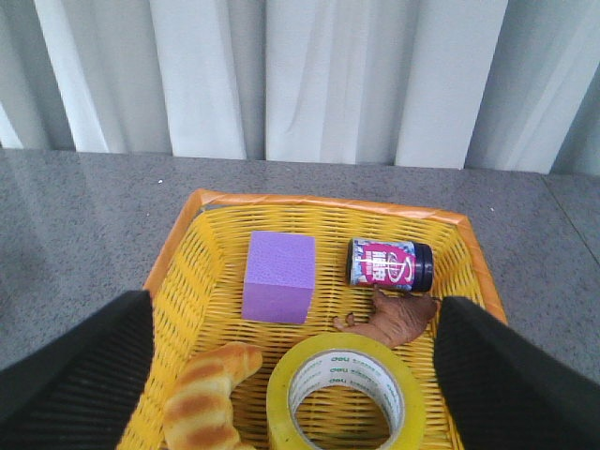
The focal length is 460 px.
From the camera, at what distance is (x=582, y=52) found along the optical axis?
20.87 inches

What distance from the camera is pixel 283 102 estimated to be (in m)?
0.59

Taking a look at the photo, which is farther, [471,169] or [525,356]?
[471,169]

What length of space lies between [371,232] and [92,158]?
15.56 inches

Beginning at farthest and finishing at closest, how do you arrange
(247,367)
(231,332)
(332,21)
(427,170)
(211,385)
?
(427,170), (332,21), (231,332), (247,367), (211,385)

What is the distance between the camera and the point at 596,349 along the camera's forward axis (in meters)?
0.43

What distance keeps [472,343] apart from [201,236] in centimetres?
38.6

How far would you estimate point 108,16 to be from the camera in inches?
22.27

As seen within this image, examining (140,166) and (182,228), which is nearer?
(182,228)

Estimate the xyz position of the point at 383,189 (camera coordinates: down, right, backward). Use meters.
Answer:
(-0.032, 0.115, -0.608)

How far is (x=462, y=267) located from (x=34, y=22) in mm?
555

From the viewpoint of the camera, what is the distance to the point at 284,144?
63.7cm

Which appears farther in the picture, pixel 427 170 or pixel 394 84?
pixel 427 170

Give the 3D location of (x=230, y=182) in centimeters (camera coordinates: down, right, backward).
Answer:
(-4.1, -8.7, -60.4)

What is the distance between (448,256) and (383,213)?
77 mm

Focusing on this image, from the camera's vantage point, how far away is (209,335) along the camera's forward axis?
16.30 inches

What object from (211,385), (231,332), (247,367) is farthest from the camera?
(231,332)

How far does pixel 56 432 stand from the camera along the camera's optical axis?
0.07m

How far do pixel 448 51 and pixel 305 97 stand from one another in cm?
17.7

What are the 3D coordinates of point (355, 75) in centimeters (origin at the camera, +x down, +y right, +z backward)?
(-17.2, 7.3, -57.4)

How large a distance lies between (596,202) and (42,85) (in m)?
0.74

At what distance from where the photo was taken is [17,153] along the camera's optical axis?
2.089 feet

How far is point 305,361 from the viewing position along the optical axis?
0.35m
